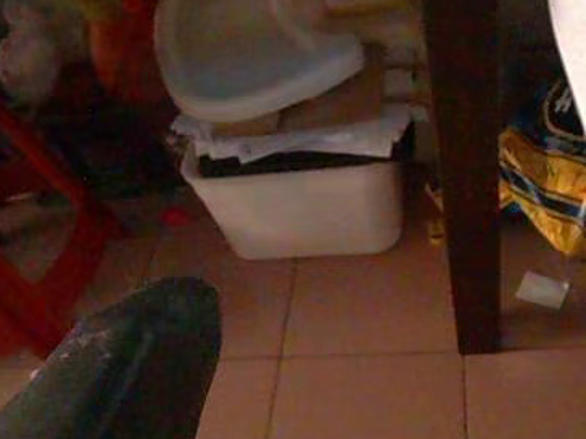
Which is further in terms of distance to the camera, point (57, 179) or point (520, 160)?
point (57, 179)

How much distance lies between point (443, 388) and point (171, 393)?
2.658ft

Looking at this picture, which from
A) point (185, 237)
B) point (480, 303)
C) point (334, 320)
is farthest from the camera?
point (185, 237)

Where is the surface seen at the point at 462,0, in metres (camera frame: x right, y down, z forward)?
(0.125, -0.161, 0.484)

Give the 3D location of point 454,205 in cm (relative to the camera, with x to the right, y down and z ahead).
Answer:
(16.5, -1.5, 65.8)

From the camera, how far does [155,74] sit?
109.4 centimetres

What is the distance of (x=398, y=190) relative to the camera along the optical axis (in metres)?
0.912

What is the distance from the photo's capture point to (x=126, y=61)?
1109 mm

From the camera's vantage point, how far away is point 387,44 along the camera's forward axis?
0.921 metres

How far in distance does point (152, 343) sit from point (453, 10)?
18.43 inches

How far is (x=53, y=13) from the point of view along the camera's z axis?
3.699 ft

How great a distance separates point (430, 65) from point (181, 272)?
2.141 feet

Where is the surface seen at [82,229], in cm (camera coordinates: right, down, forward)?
(-31.4, 1.7, 104.8)

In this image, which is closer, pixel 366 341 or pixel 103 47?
pixel 366 341

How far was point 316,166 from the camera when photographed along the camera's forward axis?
0.871m

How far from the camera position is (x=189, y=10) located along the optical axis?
1.028 m

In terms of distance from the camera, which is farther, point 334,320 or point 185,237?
point 185,237

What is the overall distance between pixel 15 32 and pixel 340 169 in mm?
605

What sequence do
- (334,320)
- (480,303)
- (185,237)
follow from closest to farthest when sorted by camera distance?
(480,303)
(334,320)
(185,237)

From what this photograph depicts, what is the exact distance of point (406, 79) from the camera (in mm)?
884

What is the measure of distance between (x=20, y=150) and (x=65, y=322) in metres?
0.253

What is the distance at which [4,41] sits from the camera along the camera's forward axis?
112.4cm

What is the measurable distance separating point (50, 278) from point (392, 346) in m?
0.494
